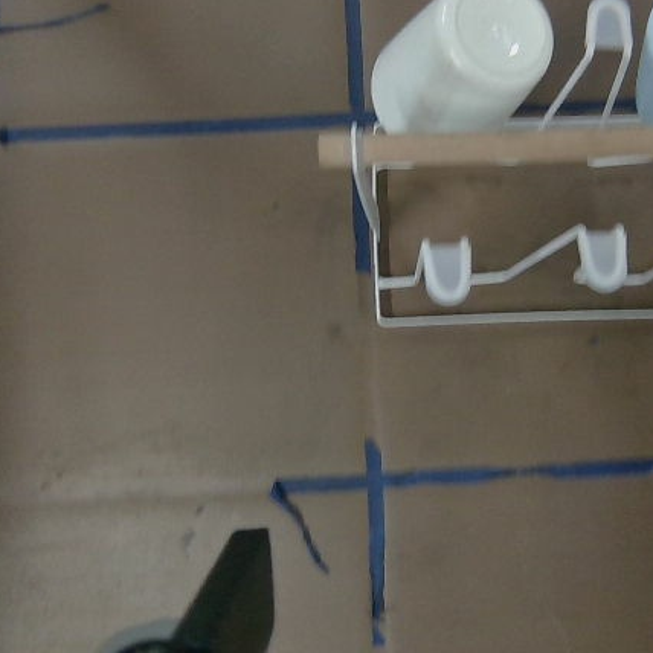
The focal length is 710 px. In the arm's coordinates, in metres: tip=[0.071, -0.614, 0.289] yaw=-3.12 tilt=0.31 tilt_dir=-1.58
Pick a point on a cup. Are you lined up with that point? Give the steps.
Cup: pixel (467, 58)
Spot straight below the gripper: (451, 469)
Error right in the picture ≈ 0.008 m
Error up in the picture ≈ 0.182 m
Picture right, in the arm's axes = (cos(yaw), sin(yaw)) = (cos(-3.12), sin(-3.12)) = (-1.000, -0.022)
Picture up, in the arm's axes = (-sin(yaw), cos(yaw)) = (0.022, -1.000)
Move = error right × picture right + error up × picture up = 0.008 × (-1.000, -0.022) + 0.182 × (0.022, -1.000) = (-0.004, -0.182) m
New position = tip + move = (0.071, -0.614) + (-0.004, -0.182) = (0.067, -0.796) m
Length of the move = √((-0.004)² + (-0.182)²) = 0.182 m
Lined up (within 0.02 m)? 0.182 ≥ 0.02, so no
